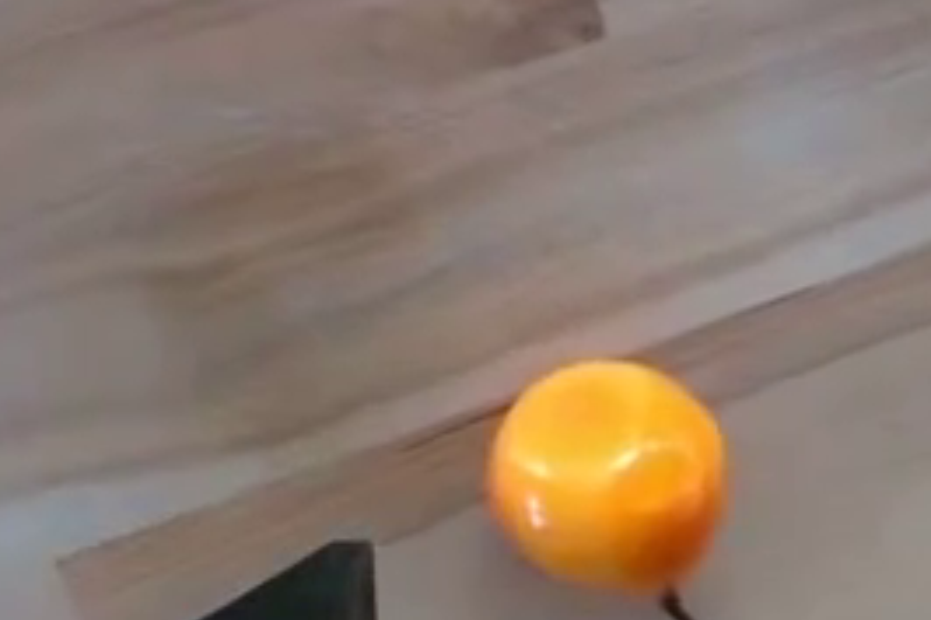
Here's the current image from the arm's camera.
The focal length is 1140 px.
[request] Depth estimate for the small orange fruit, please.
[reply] About 5.7 in
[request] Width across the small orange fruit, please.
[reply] About 1.2 in
